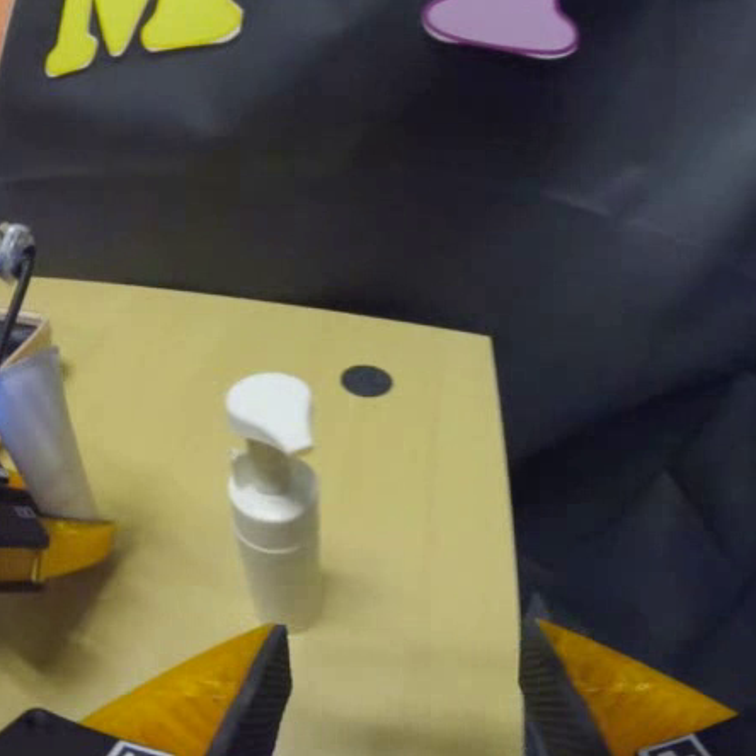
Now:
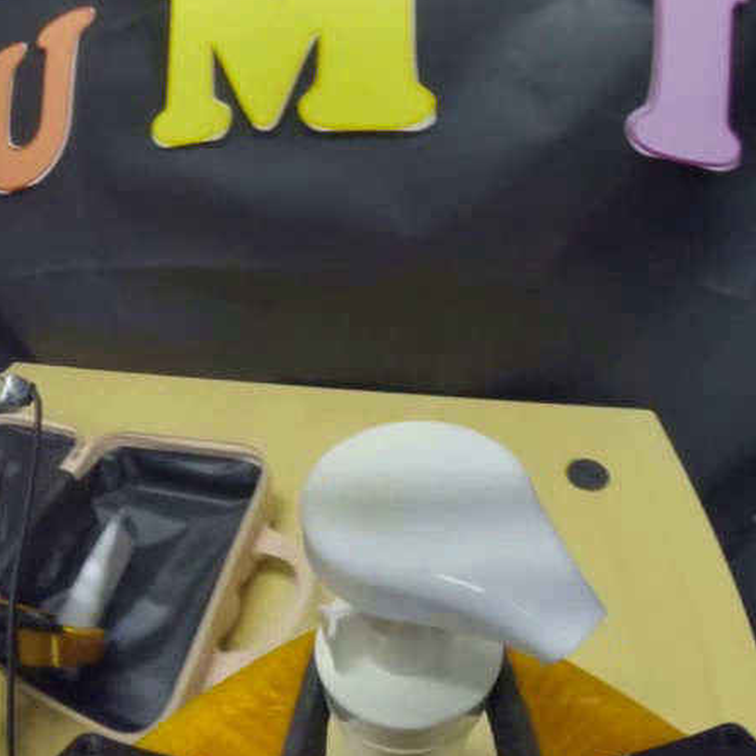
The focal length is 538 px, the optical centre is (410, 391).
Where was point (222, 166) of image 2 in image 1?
[88, 88]
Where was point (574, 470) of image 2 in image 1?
[352, 375]
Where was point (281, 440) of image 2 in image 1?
[98, 331]
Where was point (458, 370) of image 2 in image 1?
[276, 275]
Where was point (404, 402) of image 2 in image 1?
[222, 305]
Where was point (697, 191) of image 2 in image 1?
[531, 88]
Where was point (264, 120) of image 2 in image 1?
[117, 47]
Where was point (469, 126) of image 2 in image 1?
[268, 32]
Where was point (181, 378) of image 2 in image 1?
[51, 282]
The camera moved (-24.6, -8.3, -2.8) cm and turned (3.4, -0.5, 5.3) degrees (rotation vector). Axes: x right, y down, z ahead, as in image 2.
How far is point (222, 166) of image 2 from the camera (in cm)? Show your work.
Match in image 1: (88, 88)
Lens distortion: too large to triangulate
Estimated depth: about 57.5 cm
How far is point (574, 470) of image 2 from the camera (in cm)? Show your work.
Match in image 1: (352, 375)
Lens distortion: too large to triangulate
Estimated depth: about 60.1 cm
